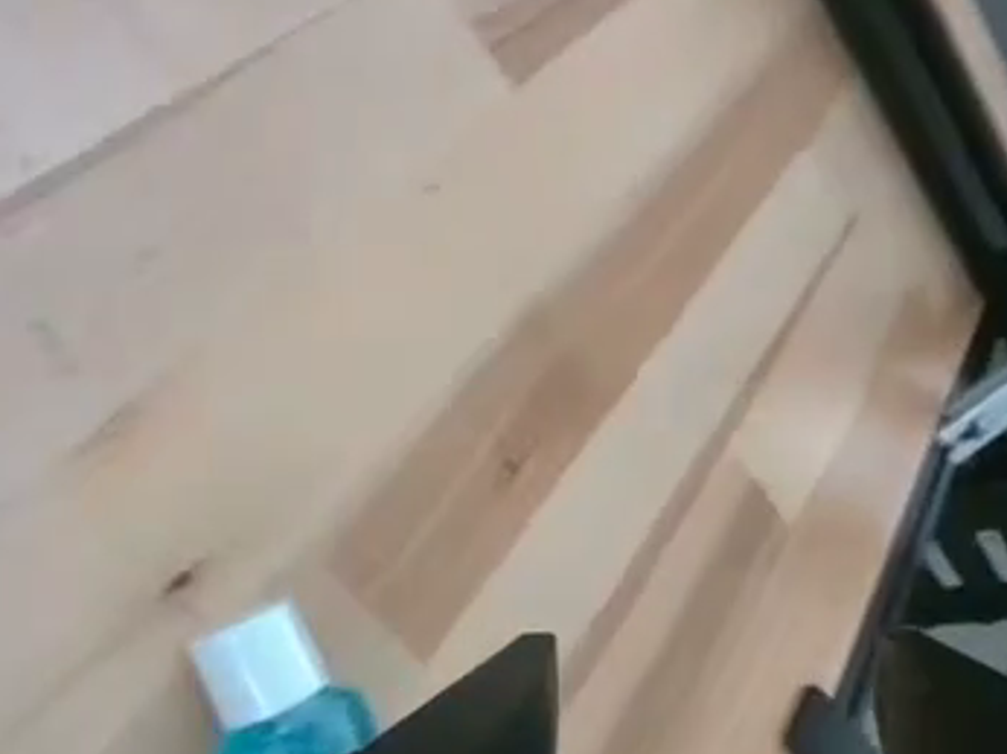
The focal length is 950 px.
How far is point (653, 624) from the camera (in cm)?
29.4
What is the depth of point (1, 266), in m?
0.183
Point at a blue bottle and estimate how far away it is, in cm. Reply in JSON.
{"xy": [298, 723], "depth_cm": 19.2}
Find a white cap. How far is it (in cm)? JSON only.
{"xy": [260, 659], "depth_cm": 19.2}
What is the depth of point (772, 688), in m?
0.330
